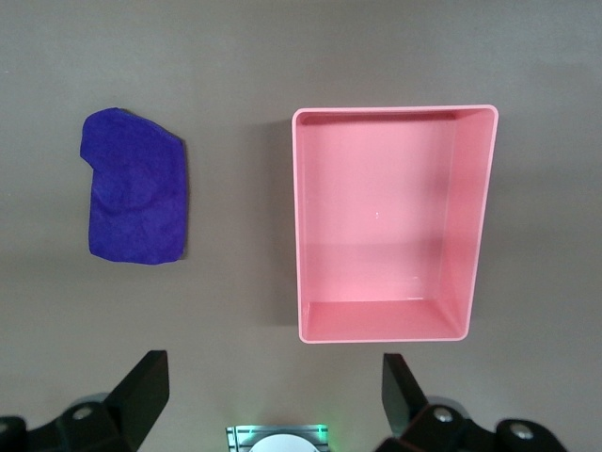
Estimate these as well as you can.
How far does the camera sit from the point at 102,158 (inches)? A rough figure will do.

Maybe 21 inches.

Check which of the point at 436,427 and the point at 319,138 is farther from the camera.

The point at 319,138 lies farther out.

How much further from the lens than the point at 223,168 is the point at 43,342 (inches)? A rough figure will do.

Around 4 inches, I think.

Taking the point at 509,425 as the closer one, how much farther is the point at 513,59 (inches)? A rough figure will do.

That's about 16 inches.

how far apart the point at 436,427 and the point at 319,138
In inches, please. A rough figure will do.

approx 18 inches

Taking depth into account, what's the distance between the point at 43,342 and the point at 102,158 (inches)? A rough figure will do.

I get 15 inches.

